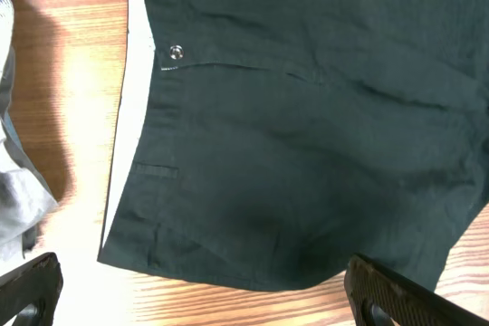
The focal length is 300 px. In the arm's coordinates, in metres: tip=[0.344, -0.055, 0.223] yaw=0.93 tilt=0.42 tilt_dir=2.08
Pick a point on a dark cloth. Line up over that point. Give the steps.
Dark cloth: at (315, 154)
Going straight down, the gripper lands at: (167, 179)
Gap right in the picture ≈ 0.181 m
Gap up in the picture ≈ 0.028 m
Picture right, in the arm's axes = (cos(yaw), sin(yaw)) = (cos(0.93), sin(0.93)) = (0.598, 0.802)
Picture up, in the arm's axes = (-sin(yaw), cos(yaw)) = (-0.802, 0.598)
Move = gap right · picture right + gap up · picture up = 0.181 · (0.598, 0.802) + 0.028 · (-0.802, 0.598) = (0.086, 0.162) m
Goal = tip + move = (0.344, -0.055) + (0.086, 0.162) = (0.430, 0.107) m
Length of the move = √(0.086² + 0.162²) = 0.183 m
Lined up already (within 0.02 m)? 0.183 ≥ 0.02, so no
